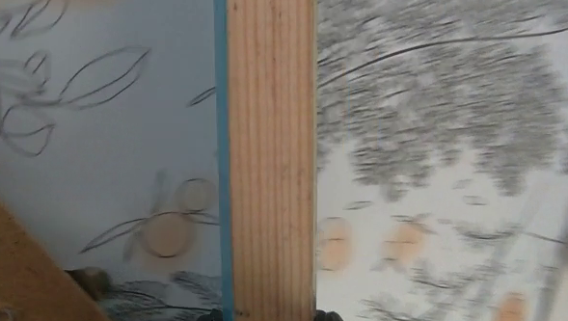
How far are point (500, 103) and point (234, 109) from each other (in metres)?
0.116

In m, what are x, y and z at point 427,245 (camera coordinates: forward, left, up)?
(0.138, -0.047, -0.028)

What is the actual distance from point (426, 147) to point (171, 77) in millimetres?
84

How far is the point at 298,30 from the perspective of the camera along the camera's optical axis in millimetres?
81

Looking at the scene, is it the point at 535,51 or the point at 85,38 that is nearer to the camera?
the point at 85,38

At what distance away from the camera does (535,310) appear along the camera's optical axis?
0.562 ft

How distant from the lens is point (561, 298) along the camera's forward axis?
181 millimetres

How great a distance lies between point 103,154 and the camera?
86 mm

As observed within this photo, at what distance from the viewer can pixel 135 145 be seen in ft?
0.293

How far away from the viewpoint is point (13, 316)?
0.252 ft

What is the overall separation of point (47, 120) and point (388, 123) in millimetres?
91

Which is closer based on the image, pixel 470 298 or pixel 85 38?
pixel 85 38

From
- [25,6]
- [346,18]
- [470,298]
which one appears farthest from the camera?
[470,298]

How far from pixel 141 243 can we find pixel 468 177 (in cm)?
11.1

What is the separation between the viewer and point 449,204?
5.61 inches

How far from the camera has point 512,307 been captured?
0.163 m

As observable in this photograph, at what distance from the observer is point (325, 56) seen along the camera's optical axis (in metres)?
0.115

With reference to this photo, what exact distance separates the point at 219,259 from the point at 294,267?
2.5 centimetres

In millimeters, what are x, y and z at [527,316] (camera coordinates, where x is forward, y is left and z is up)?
(168, -97, -63)

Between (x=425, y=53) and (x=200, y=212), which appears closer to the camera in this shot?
(x=200, y=212)

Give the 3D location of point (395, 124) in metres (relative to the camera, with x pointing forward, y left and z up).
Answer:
(0.129, -0.033, 0.011)

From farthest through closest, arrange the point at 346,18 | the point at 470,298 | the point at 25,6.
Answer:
the point at 470,298 → the point at 346,18 → the point at 25,6
